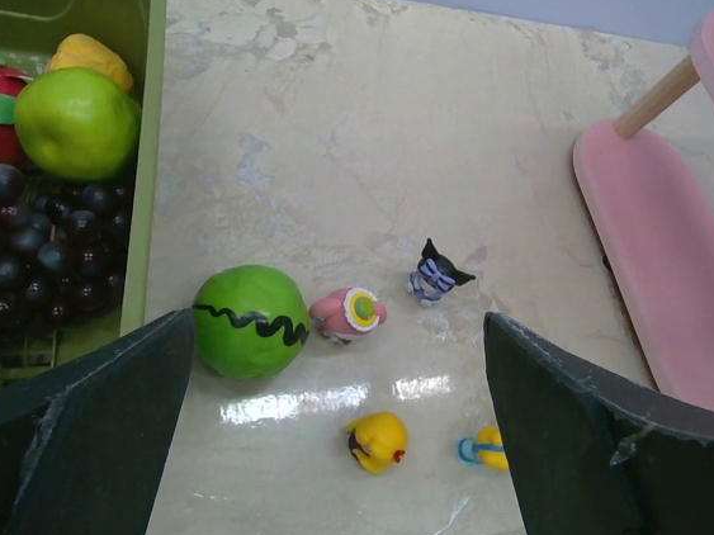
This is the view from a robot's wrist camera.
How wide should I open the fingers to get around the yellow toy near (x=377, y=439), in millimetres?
Best guess: 34 mm.
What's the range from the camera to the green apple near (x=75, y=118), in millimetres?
It's 292 mm away.
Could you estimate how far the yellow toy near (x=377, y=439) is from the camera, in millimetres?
It's 331 mm away.
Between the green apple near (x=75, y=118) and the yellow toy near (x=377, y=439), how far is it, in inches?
I get 10.9 in.
